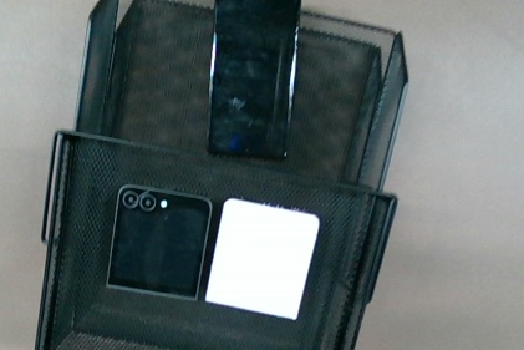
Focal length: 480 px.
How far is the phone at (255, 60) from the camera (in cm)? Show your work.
Actual size ~ 6.7 cm
Opposite edges: (212, 57), (295, 63)
Apparent size = sqrt((295 - 212)**2 + (63 - 57)**2) = 83 px
Depth = focal length * actual size / apparent size = 480 * 6.7 / 83 = 38.7 cm
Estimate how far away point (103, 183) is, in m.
0.394
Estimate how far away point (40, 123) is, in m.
0.496
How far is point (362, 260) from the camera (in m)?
0.376
